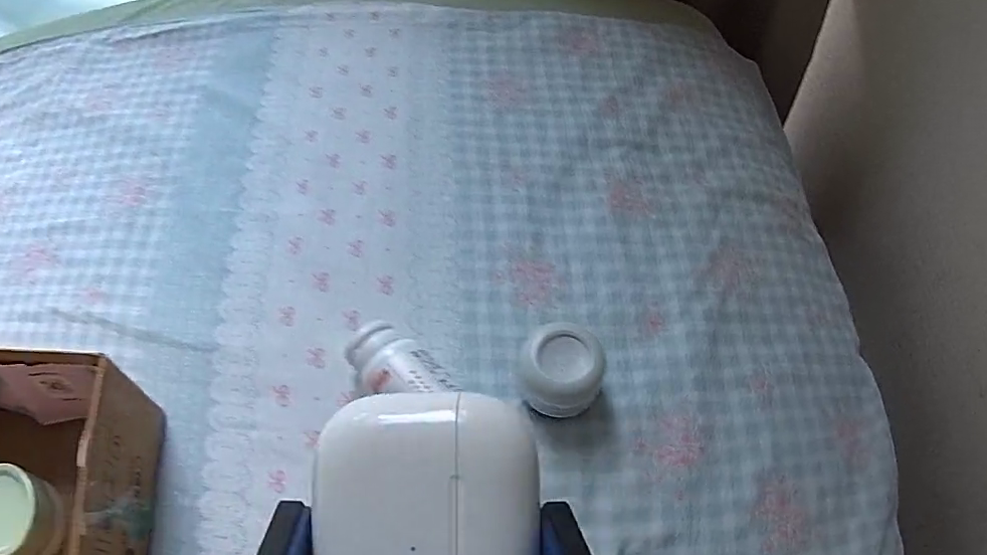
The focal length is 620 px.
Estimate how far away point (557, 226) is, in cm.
46.8
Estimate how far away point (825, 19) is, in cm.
57.0
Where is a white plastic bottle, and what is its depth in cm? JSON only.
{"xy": [392, 363], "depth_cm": 38.4}
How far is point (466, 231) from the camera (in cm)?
46.9
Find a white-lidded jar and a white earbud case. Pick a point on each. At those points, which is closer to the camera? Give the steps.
White-lidded jar: at (12, 509), depth ≈ 35.0 cm
White earbud case: at (425, 500), depth ≈ 9.5 cm
Depths: 9.5 < 35.0
Answer: white earbud case
